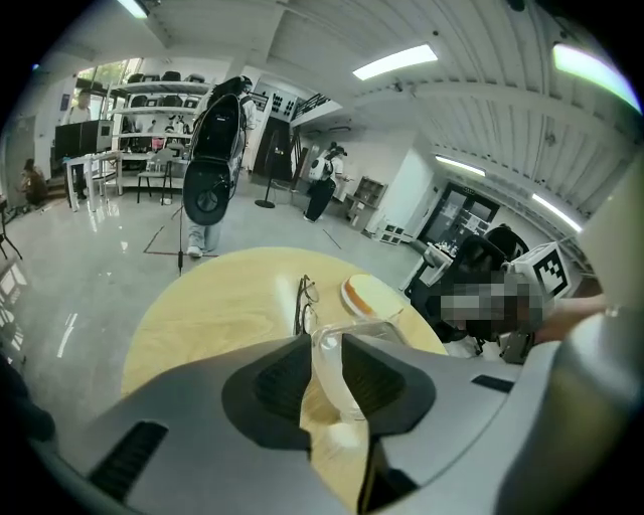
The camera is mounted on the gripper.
Operator: What is the true 3D distance from the surface at <441, 200> to the surface at <348, 133>? Tell me briefly.
Robot: Looks like 3.65 meters.
Operator: Quick one: depth of the surface at <299, 233>? Tell me briefly.
Robot: Close to 2.30 meters.
Operator: The surface at <262, 134> is how far from the surface at <299, 233>? Answer in a sentence.
Robot: It comes to 3.73 meters.
Operator: How much is the distance from the surface at <432, 175> to the surface at <299, 293>? Tell me briefly.
Robot: Straight line: 4.97 meters.
